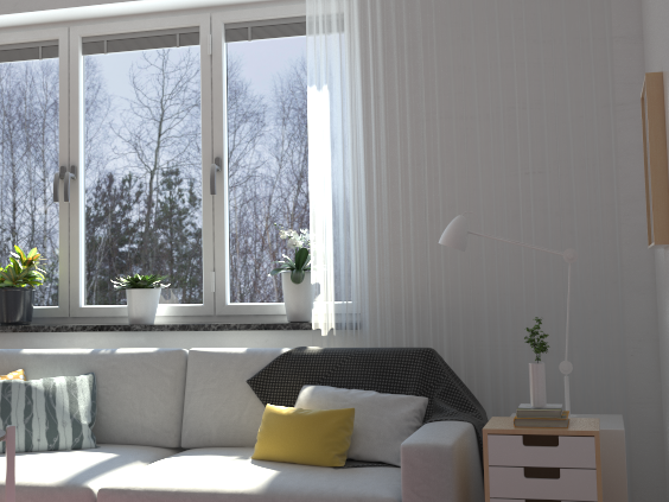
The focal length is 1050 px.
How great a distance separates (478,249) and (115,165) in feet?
6.20

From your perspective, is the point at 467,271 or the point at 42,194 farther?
the point at 42,194

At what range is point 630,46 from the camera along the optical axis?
14.1 feet

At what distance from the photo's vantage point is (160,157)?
508 centimetres

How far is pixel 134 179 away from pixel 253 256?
72 centimetres

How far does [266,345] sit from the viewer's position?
15.3 ft

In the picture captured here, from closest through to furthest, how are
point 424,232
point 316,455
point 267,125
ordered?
point 316,455
point 424,232
point 267,125

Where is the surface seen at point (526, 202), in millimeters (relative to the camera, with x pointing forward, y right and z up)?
(4309, 777, 199)

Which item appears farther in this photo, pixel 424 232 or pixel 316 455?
pixel 424 232

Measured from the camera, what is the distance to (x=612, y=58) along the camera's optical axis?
168 inches

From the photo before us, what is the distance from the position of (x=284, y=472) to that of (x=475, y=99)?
5.73ft

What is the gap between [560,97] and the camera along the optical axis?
4.29 m

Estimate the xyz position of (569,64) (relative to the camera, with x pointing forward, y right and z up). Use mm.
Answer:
(4309, 962, 763)

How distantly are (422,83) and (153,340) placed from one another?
65.7 inches

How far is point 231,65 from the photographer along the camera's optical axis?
197 inches

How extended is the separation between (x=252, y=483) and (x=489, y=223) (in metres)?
1.51

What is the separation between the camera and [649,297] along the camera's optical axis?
14.0ft

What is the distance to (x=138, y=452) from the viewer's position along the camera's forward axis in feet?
13.6

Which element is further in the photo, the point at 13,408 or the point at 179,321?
the point at 179,321

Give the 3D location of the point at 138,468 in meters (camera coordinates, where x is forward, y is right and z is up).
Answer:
(3.99, -0.74, -0.82)

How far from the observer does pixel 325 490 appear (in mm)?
3442

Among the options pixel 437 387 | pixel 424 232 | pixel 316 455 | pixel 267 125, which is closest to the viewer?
pixel 316 455

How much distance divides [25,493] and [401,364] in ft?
4.84
